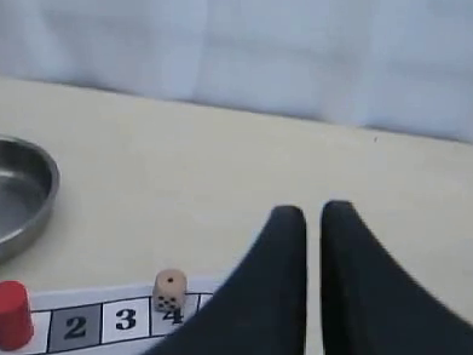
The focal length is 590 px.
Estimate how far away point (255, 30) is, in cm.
80.2
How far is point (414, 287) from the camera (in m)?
0.083
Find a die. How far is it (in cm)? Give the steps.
Pixel: (171, 284)
Opposite edges: (169, 269), (169, 310)
Size in the image = 310 - 269 = 41 px
Real size ≈ 4.0 cm
Depth = focal length · real size / size in the image = 590 · 4.0 / 41 = 57.6 cm
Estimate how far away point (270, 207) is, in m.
0.736
